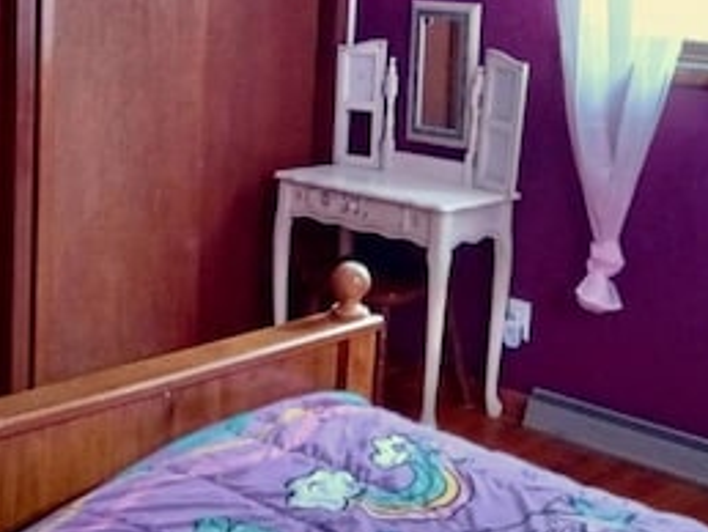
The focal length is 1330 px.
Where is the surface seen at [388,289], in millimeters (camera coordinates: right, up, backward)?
(98, -66, -3976)

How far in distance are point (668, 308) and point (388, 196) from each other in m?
0.80

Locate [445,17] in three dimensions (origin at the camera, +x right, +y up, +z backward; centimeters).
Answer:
(27, 74, -396)

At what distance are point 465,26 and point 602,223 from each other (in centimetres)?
72

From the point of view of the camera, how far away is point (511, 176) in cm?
381

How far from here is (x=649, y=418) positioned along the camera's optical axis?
379cm

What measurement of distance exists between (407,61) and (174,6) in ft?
2.58

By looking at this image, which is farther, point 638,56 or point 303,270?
point 303,270

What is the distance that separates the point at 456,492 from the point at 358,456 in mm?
185

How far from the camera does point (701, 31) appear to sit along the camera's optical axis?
3.54 metres

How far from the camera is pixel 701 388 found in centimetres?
367

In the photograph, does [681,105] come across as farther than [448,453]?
Yes

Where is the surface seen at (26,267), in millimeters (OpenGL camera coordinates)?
(-859, -5, -3427)

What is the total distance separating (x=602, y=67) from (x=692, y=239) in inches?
20.2

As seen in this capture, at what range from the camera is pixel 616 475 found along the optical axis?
12.0 feet

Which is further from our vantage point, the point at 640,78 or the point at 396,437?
the point at 640,78

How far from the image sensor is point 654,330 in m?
3.74

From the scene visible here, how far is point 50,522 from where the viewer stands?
1.96 meters

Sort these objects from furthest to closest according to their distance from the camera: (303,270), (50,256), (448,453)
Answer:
(303,270), (50,256), (448,453)

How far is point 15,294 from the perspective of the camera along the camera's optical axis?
135 inches

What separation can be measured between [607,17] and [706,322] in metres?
0.84

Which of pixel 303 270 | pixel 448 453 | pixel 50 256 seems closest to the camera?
pixel 448 453

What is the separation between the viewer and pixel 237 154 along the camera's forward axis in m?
4.01
